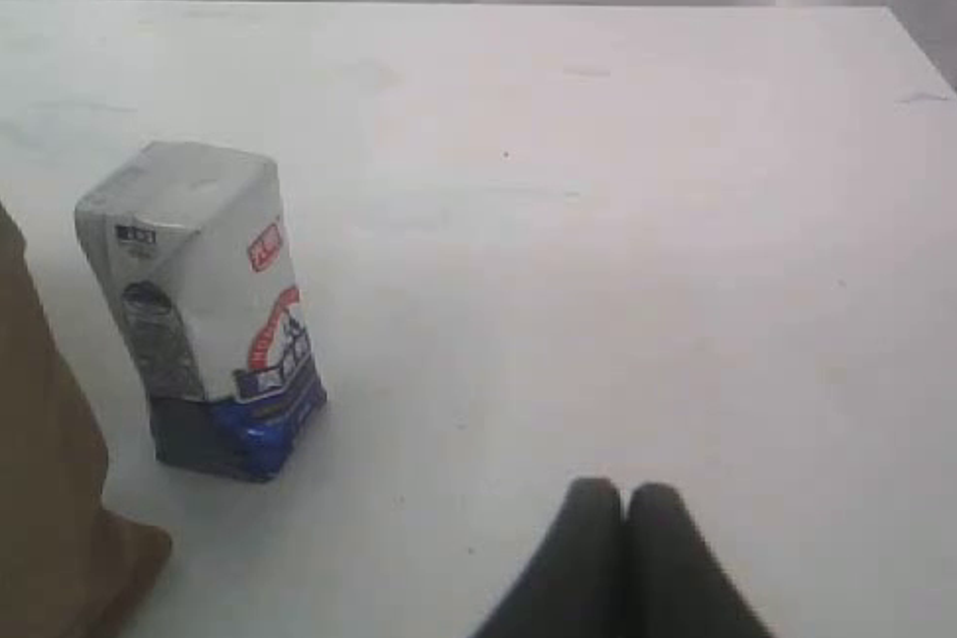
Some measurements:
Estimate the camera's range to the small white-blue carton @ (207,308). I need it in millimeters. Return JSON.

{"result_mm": 295}

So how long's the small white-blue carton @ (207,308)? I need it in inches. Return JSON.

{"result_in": 4.5}

